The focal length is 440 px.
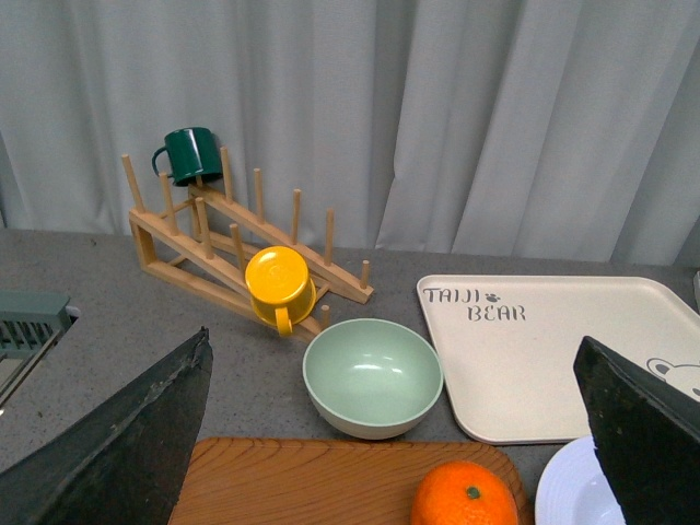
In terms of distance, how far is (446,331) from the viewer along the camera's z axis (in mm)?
557

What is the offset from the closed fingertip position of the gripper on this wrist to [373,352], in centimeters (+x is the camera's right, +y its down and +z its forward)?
(1.6, 7.4, 37.9)

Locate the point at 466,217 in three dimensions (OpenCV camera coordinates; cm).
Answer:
(18.2, -8.1, 67.9)

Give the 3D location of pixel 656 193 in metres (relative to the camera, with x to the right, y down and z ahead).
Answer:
(0.477, -0.118, 0.671)

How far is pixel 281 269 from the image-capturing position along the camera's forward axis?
0.46 m

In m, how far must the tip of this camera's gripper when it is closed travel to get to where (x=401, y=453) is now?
0.33

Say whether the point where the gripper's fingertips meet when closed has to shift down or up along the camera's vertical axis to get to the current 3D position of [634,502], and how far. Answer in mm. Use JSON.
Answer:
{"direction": "down", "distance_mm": 25}

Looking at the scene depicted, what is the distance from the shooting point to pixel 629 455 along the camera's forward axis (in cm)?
8.1

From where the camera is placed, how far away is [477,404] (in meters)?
0.46

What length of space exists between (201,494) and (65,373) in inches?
8.97

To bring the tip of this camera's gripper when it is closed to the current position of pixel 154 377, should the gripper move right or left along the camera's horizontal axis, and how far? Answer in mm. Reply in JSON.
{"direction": "left", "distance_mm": 46}

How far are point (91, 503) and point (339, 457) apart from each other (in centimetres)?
35.1

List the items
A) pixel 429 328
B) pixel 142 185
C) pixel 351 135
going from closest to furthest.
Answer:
pixel 429 328, pixel 351 135, pixel 142 185

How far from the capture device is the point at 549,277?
0.67m

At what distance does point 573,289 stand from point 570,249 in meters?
0.09

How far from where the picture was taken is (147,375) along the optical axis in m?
0.08

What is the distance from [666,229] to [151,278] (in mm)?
803

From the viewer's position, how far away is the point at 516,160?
62.2 centimetres

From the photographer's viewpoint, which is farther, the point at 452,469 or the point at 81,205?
the point at 81,205

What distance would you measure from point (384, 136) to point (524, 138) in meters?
0.19

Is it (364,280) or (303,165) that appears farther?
(303,165)

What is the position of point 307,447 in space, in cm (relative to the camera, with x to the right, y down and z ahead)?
(-3.7, 16.0, 39.0)

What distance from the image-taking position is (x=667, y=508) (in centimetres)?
7.4

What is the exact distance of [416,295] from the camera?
61.8cm

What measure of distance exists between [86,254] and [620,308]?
798 mm

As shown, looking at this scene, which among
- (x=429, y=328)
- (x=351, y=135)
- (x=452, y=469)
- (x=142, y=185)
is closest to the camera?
(x=452, y=469)

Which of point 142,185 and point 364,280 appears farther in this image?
point 142,185
